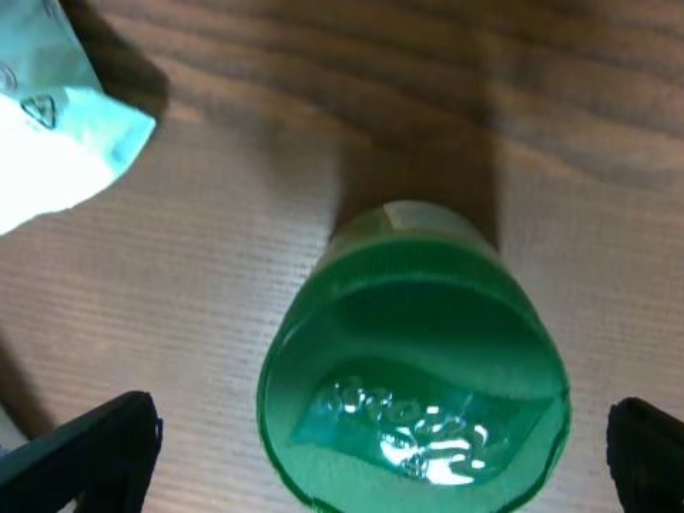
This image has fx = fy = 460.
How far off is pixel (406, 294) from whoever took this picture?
about 9.0 cm
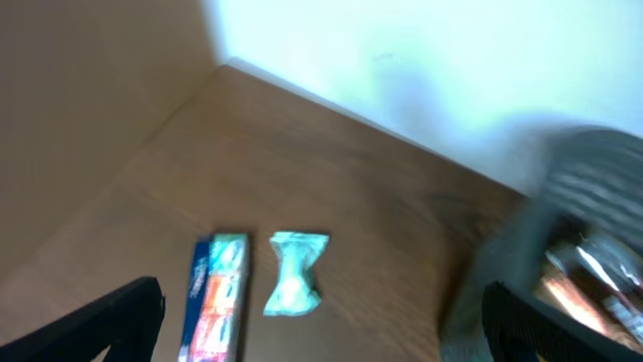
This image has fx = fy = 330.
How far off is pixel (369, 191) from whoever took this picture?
about 59.8 cm
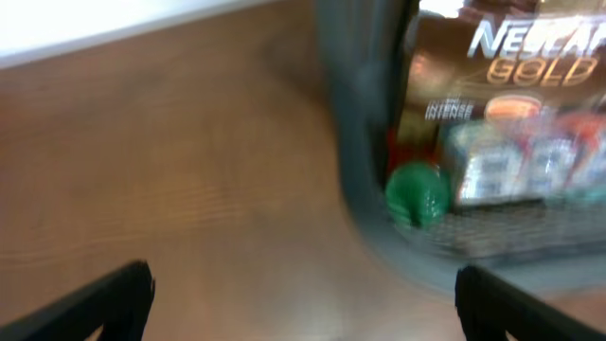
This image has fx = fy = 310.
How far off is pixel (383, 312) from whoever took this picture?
about 41.3 cm
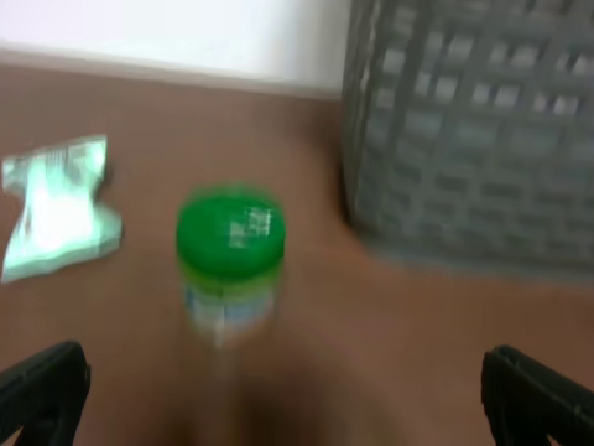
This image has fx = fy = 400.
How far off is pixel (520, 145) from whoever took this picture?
about 24.9 cm
